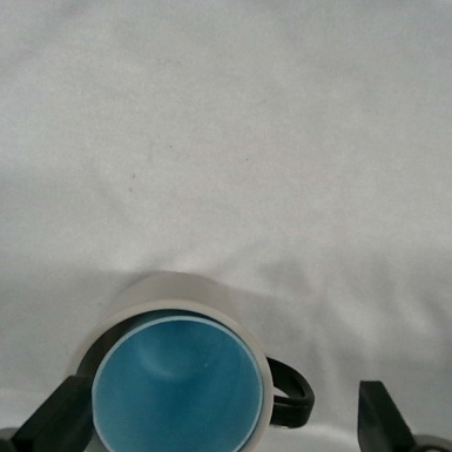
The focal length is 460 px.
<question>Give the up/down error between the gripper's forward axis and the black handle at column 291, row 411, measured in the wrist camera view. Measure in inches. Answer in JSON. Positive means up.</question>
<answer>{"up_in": -1.9}</answer>
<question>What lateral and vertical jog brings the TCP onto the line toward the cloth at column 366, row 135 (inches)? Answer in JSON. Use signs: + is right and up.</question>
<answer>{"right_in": 3.2, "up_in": 4.4}</answer>
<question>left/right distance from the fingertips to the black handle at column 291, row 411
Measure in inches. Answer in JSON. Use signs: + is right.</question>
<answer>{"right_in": 1.2}</answer>
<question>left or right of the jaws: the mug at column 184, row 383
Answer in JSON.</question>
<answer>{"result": "left"}</answer>
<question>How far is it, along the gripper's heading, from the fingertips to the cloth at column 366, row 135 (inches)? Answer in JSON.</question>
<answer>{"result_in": 5.4}</answer>
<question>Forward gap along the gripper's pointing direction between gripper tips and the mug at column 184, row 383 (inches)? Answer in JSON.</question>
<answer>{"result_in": 3.5}</answer>
